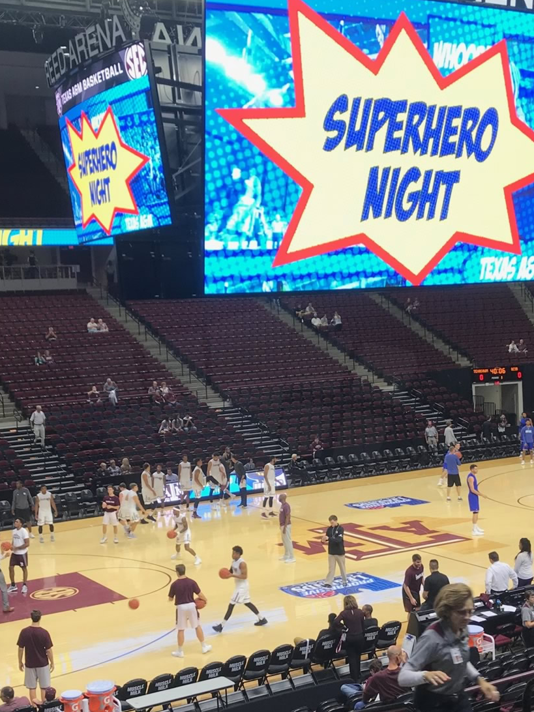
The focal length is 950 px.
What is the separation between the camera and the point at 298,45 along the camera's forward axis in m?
12.7

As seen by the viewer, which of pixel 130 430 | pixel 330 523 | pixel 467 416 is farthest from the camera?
pixel 467 416

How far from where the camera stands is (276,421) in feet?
99.9

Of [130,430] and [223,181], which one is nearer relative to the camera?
[223,181]

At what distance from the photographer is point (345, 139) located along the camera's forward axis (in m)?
13.0

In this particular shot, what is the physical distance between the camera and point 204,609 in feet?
51.5

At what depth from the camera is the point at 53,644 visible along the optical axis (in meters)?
14.1

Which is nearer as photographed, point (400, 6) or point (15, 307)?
point (400, 6)

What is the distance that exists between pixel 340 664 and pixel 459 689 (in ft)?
28.6

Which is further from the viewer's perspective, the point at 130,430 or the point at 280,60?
the point at 130,430

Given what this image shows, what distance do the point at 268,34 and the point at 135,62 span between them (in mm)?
3057

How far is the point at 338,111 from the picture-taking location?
42.5ft

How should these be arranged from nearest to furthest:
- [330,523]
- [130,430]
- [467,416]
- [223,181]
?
[223,181] → [330,523] → [130,430] → [467,416]

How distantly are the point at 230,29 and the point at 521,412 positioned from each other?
26590 millimetres

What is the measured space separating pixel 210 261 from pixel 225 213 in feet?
2.11

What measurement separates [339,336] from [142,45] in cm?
2357

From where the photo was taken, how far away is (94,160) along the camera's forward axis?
1680 centimetres

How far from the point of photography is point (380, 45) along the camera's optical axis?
1319cm

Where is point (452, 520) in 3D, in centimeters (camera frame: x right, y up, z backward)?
(428, -381, -2191)

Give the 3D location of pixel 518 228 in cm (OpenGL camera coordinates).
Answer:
(388, 195, -1492)

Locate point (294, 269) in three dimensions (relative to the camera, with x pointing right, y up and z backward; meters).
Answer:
(0.37, 1.16, -13.03)

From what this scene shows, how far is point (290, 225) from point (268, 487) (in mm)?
11805

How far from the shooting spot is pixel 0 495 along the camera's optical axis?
23768 millimetres
